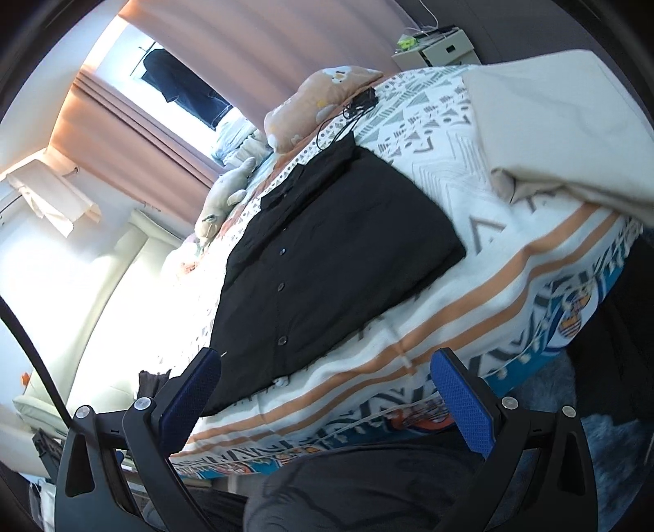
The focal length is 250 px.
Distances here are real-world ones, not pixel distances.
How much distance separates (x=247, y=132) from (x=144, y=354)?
5.459 ft

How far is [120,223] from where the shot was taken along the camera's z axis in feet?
5.175

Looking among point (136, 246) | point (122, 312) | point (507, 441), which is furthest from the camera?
point (136, 246)

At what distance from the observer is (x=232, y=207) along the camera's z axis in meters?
1.466

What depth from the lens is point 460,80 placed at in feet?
1.437

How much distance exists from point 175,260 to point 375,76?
167.7cm

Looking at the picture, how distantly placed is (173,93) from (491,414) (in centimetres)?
241.7

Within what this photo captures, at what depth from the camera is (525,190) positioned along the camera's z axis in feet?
0.674

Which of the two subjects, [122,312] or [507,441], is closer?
[507,441]

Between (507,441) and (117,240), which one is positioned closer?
(507,441)

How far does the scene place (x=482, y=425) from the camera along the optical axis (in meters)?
0.067

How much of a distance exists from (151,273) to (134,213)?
25.69 inches

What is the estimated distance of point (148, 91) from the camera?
134.0 cm

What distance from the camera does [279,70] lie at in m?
1.257

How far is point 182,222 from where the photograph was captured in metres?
1.836

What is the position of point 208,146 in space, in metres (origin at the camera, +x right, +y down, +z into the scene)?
(-0.948, -1.060, 1.710)

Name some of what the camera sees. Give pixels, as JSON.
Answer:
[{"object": "beige folded cloth", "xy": [564, 123]}]

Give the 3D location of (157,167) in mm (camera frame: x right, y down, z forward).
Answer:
(-1274, -848, 1511)
